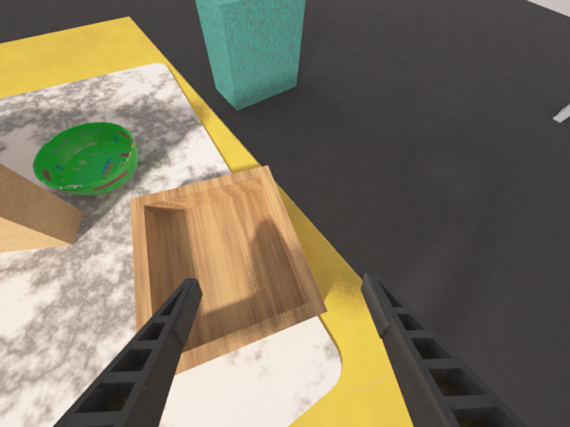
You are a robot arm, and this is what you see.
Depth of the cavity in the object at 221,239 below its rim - 2.0 cm
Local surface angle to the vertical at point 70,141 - 18 deg
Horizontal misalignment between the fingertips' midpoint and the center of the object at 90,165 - 20.8 cm
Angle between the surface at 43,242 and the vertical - 0 deg
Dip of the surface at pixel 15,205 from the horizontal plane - 90 deg
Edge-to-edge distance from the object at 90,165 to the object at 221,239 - 3.8 cm
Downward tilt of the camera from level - 62 deg
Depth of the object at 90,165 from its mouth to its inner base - 1.8 cm
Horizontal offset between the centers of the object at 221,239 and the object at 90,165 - 15.9 cm
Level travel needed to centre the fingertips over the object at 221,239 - 5.0 cm
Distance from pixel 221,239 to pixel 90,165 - 15.5 cm
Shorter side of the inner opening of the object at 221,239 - 9.2 cm
